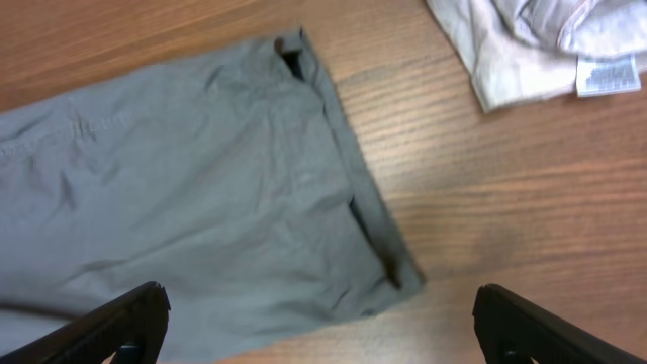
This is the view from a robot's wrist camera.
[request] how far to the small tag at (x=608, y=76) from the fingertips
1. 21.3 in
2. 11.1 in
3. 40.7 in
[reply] 2
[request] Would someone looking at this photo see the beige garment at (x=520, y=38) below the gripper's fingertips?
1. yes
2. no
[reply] 2
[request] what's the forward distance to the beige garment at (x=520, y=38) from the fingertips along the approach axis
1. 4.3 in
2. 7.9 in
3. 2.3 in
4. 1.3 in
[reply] 2
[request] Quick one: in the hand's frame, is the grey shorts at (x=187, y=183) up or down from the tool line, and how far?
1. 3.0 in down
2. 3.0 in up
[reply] 1
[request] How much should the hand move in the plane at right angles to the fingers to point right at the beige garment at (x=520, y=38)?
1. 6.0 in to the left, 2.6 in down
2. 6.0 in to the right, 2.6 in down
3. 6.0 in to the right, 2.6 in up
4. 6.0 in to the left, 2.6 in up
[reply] 3
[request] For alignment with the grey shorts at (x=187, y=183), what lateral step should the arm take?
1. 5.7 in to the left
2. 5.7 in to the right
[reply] 1
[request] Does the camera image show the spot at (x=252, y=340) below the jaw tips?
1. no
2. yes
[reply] 2
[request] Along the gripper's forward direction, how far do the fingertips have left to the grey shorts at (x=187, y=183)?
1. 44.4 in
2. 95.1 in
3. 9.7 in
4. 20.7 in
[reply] 3
